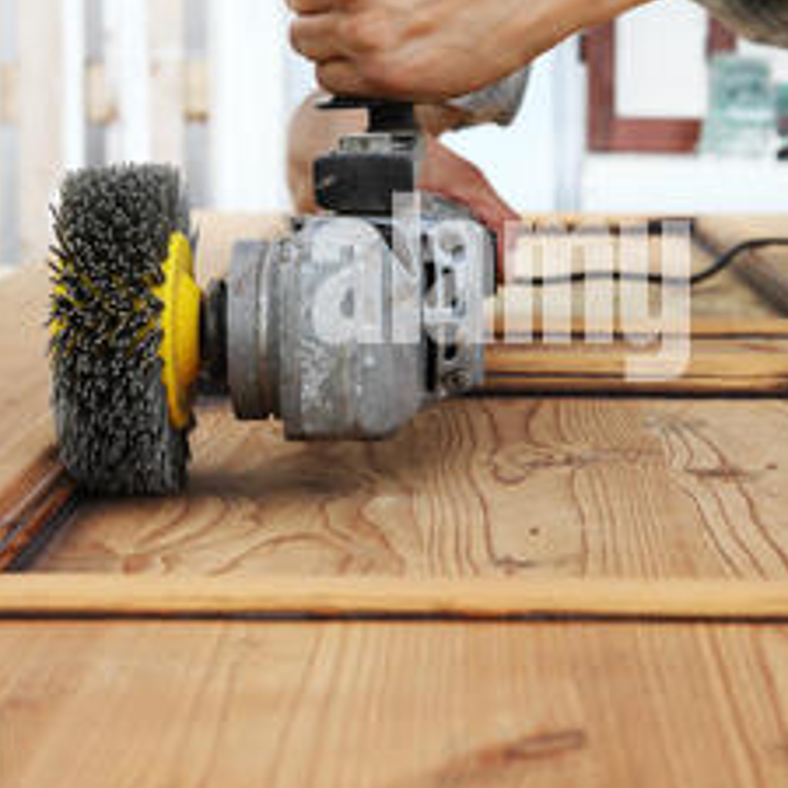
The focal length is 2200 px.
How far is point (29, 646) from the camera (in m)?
0.721
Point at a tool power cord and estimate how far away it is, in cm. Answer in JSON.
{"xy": [705, 271], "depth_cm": 151.5}
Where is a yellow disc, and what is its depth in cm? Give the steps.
Pixel: (180, 330)
Edge pixels: (176, 232), (180, 429)
Size in the image = √((180 - 176)² + (429 - 232)²) = 197 px
Actual size ≈ 7.6 cm
Depth = focal length × actual size / size in the image = 2200 × 7.6 / 197 = 84.9 cm
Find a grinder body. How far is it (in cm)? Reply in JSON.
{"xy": [362, 267], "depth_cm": 83.3}
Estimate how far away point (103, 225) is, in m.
0.838
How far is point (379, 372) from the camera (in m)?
0.847
